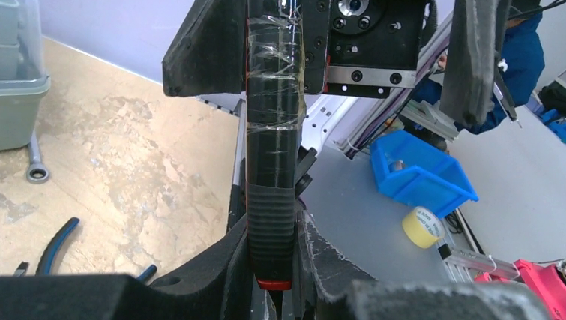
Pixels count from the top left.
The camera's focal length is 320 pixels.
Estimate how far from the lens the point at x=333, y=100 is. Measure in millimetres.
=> around 480mm
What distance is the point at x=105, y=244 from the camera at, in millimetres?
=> around 397mm
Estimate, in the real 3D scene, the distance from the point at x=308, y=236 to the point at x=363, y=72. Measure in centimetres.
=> around 10.2cm
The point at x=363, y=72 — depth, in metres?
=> around 0.170m
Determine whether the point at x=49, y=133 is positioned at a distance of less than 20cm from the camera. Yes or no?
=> no
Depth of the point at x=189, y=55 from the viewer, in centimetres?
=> around 10.9cm
